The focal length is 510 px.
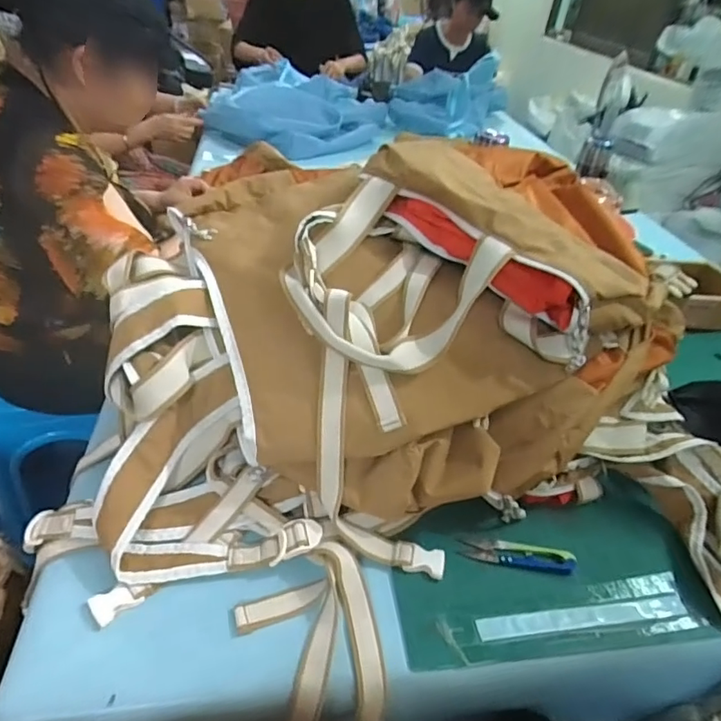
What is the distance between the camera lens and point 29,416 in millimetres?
1055

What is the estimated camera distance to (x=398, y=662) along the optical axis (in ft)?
1.45

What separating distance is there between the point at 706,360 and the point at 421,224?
660 mm

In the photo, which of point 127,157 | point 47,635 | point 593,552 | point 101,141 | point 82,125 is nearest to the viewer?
point 47,635

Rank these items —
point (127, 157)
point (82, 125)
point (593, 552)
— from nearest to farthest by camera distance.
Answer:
point (593, 552), point (82, 125), point (127, 157)

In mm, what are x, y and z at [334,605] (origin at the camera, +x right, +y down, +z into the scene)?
(-23, 220, 456)

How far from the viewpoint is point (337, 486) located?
0.49 metres

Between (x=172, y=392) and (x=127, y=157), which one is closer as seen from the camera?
(x=172, y=392)

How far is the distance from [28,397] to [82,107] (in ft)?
1.70

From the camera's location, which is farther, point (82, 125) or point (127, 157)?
point (127, 157)

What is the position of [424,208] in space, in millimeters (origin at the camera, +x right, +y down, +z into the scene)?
(67, -159, 533)

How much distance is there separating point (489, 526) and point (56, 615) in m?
0.43

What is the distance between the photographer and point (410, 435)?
48.0 cm

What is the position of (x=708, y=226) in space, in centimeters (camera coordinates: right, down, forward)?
(131.4, -50.7, 192.0)

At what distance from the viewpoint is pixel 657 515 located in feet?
1.87

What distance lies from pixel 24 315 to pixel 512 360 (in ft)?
2.71

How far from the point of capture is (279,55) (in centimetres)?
211.7

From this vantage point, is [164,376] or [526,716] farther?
[526,716]

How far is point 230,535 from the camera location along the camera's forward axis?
1.695 ft

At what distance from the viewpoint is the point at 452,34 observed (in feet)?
7.41

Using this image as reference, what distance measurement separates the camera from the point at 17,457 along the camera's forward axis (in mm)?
1052

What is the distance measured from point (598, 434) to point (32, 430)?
3.504ft

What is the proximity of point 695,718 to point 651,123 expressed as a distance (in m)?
2.26
